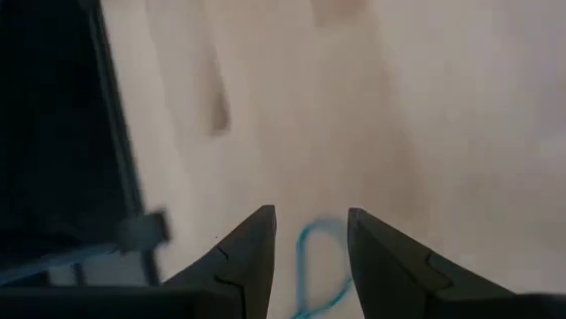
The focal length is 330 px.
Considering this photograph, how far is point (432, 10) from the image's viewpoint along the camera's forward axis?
14.1cm

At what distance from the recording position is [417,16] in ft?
0.47

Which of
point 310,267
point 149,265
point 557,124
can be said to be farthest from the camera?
point 149,265

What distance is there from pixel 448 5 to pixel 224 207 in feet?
0.50

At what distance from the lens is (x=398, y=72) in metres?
0.15

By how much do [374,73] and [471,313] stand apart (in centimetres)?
12.4

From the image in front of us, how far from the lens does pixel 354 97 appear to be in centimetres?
15.8

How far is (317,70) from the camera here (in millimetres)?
167

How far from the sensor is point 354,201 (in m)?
0.16

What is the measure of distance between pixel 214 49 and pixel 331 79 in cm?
7.8

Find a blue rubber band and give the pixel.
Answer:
[314,283]

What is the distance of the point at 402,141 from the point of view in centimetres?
14.9

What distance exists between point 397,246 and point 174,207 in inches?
6.84

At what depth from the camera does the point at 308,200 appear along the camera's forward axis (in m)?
0.17

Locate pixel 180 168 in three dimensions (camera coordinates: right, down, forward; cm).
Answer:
(-6.7, 0.6, 21.4)

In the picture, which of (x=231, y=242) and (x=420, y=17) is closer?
(x=231, y=242)

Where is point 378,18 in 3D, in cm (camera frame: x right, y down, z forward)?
(4.4, -6.5, 15.2)

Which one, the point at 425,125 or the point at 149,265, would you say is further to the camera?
the point at 149,265
